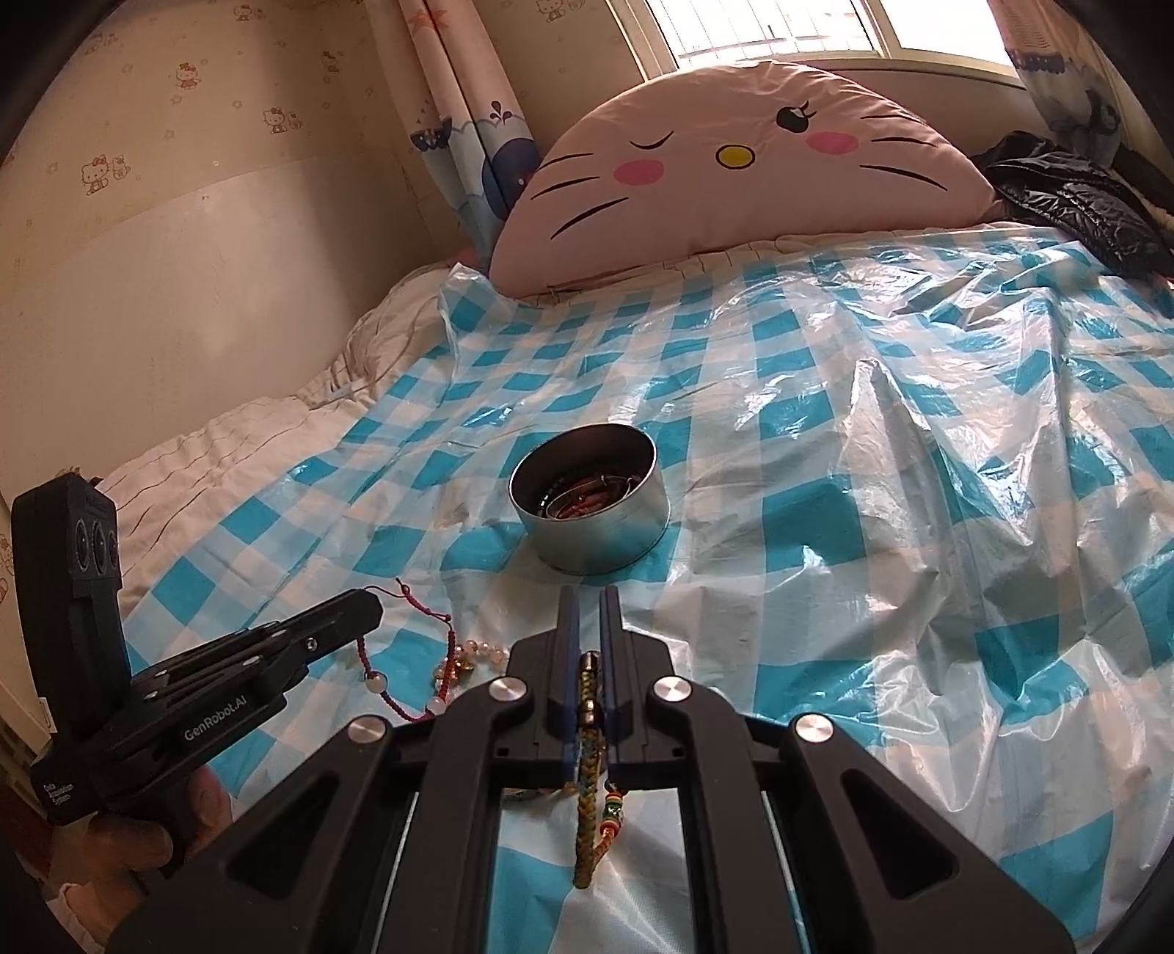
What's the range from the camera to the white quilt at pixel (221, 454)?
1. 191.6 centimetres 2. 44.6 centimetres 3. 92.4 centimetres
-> 2.
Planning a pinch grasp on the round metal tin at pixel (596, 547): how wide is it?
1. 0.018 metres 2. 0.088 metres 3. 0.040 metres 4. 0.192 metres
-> 2.
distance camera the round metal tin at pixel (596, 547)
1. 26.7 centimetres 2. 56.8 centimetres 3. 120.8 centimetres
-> 1.
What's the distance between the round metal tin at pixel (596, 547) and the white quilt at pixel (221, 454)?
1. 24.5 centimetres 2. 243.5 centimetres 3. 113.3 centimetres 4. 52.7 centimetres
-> 4.
